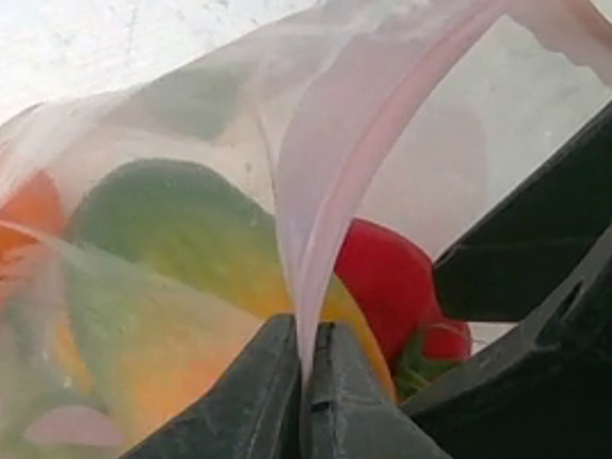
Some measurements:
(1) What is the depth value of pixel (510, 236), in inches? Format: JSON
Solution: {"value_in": 8.5}
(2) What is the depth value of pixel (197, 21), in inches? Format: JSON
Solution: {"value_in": 17.3}
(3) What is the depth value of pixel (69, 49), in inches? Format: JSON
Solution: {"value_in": 17.1}
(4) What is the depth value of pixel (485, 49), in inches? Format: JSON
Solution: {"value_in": 17.3}
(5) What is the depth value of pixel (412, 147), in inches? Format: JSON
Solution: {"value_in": 16.8}
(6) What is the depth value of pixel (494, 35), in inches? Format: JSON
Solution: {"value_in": 17.4}
